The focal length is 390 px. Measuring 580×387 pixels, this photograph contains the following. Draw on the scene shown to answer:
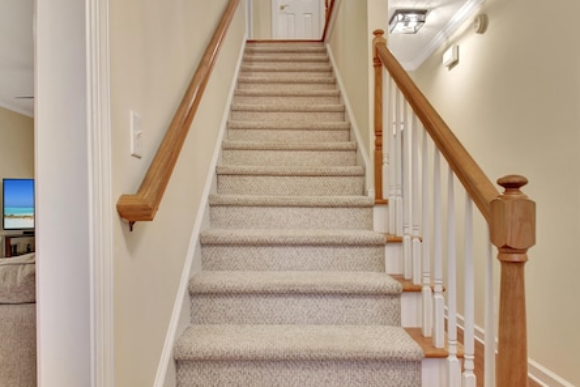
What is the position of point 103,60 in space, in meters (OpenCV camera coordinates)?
(-0.43, -0.30, 0.88)

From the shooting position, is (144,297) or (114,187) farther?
(144,297)

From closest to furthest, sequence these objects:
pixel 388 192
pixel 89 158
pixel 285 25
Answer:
1. pixel 89 158
2. pixel 388 192
3. pixel 285 25

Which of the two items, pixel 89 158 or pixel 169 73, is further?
pixel 169 73

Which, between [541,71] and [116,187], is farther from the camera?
[541,71]

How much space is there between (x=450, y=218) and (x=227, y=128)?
182 cm

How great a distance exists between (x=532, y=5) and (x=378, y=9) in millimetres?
958

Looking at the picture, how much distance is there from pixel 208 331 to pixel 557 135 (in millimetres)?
2110

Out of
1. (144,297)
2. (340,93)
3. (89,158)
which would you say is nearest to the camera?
(89,158)

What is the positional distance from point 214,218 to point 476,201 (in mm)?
1350

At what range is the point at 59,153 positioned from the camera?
855 mm

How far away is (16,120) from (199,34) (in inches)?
172

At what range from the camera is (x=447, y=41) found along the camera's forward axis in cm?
360

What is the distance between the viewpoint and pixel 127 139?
101 cm

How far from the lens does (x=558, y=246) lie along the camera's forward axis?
2.18 meters

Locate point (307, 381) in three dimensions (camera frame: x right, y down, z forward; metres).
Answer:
(0.06, 0.67, 1.35)

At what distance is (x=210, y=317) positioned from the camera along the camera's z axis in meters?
1.58

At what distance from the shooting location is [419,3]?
3.23 meters

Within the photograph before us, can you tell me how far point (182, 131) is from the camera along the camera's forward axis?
1.30m

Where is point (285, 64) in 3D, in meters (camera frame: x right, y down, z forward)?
(-0.05, -1.23, 3.77)

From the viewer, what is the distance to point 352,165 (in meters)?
2.58

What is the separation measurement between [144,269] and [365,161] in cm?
160

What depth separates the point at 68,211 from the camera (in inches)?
33.6
